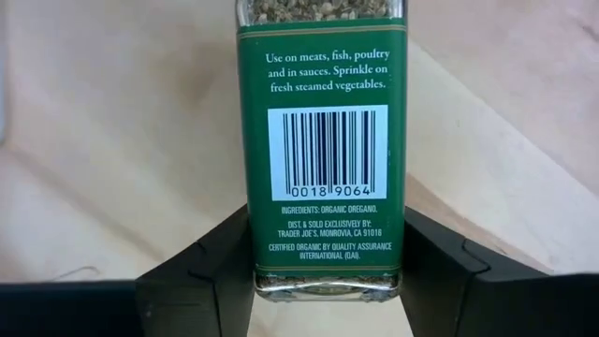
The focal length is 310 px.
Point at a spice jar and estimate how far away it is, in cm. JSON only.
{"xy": [321, 47], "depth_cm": 7.1}
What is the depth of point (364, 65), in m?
0.071
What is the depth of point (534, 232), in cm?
14.0
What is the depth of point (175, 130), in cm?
14.8
